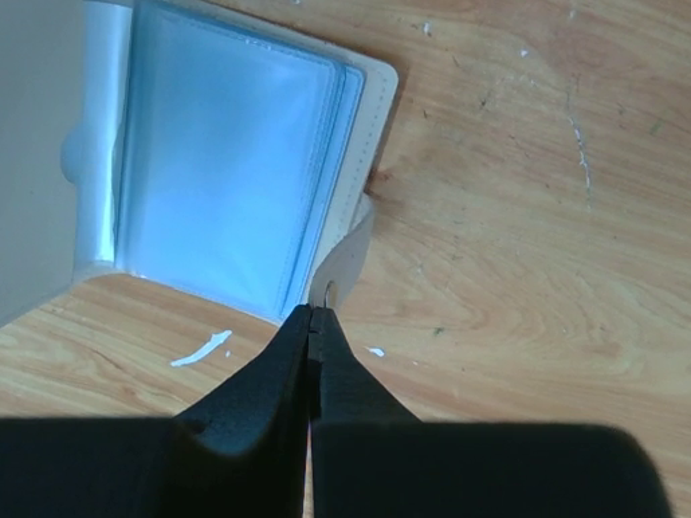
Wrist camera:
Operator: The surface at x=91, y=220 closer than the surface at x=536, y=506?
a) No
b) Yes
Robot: a)
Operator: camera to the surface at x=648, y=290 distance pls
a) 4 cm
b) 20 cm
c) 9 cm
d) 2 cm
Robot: b)
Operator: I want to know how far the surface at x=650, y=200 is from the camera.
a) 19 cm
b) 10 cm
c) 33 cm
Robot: a)
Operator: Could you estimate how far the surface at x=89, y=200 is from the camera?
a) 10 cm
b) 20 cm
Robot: b)
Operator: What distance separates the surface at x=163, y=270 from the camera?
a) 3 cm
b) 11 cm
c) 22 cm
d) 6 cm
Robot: c)
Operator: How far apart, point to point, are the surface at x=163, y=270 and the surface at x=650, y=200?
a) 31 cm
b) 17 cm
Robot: b)
